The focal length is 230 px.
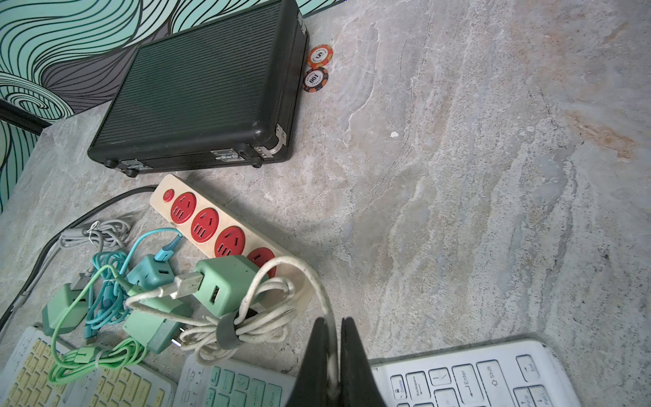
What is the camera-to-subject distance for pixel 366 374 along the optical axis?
0.066 m

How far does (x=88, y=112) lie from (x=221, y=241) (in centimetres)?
55.5

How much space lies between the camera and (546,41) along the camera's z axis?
0.243 m

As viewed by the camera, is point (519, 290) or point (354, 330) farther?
point (519, 290)

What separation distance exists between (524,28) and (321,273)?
1.102ft

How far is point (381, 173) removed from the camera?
247 millimetres

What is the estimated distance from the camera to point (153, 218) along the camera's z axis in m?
0.330

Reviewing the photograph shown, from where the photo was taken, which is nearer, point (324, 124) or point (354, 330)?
point (354, 330)

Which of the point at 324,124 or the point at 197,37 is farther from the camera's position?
the point at 197,37

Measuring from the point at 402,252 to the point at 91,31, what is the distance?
647 mm

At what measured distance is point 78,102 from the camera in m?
0.545

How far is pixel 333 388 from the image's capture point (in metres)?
0.070

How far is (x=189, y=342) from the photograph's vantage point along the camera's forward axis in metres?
0.171

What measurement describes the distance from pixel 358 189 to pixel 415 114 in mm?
104

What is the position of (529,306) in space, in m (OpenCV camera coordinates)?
(0.150, 0.074, 0.173)

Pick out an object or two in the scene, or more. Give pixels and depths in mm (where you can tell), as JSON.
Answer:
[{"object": "white cable", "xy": [310, 277]}, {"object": "power strip", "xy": [218, 229], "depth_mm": 249}, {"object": "green charger", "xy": [225, 285], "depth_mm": 165}]

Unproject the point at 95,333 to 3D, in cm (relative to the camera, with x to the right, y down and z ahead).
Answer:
(-29.8, 15.6, 28.9)

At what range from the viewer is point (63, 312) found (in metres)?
0.281
